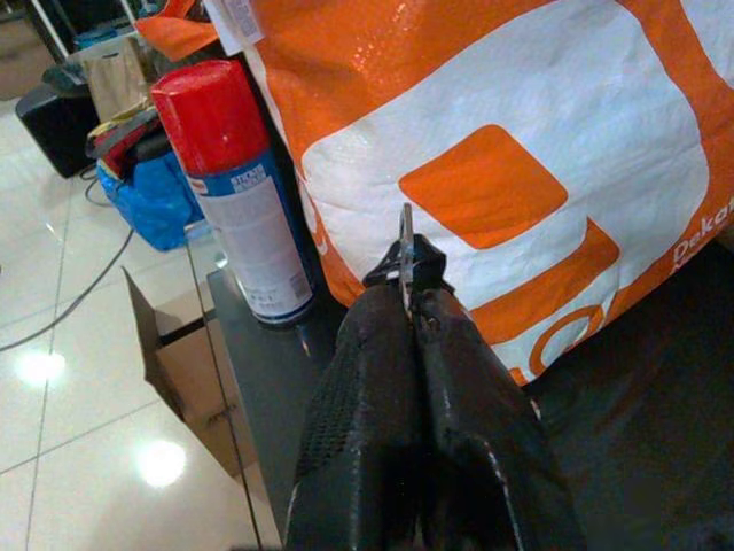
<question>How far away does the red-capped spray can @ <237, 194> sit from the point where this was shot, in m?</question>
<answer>Close to 0.321 m.</answer>
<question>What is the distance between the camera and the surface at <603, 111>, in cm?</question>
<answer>The depth is 21.7 cm.</answer>
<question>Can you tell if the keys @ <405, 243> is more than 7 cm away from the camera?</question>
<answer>yes</answer>
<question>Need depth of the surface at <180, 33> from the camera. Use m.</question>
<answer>The surface at <180, 33> sits about 0.321 m away.</answer>
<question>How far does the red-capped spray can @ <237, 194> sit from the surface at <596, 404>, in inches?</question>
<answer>approx 11.0 in</answer>
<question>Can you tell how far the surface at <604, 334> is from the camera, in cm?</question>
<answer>Close to 33.7 cm.</answer>
